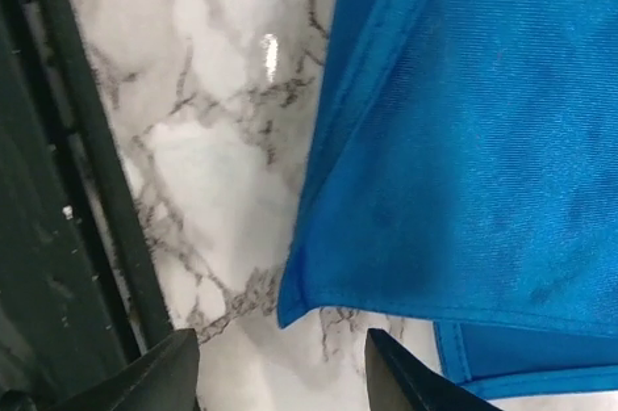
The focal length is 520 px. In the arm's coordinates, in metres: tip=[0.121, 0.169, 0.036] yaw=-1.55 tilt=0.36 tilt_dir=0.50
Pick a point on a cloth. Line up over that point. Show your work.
Cloth: at (512, 172)
Going straight down, the gripper lands at: (290, 306)
Offset right in the picture ≈ 0.058 m
Offset up in the picture ≈ 0.047 m
Picture right, in the arm's axes = (cos(yaw), sin(yaw)) = (cos(-1.55), sin(-1.55)) = (0.021, -1.000)
Picture up, in the arm's axes = (-sin(yaw), cos(yaw)) = (1.000, 0.021)
Move = offset right × picture right + offset up × picture up = 0.058 × (0.021, -1.000) + 0.047 × (1.000, 0.021) = (0.048, -0.057) m
New position = tip + move = (0.121, 0.169) + (0.048, -0.057) = (0.169, 0.112) m
Distance to move = √(0.048² + (-0.057)²) = 0.075 m
Lined up before moving (within 0.02 m)? 0.075 ≥ 0.02, so no
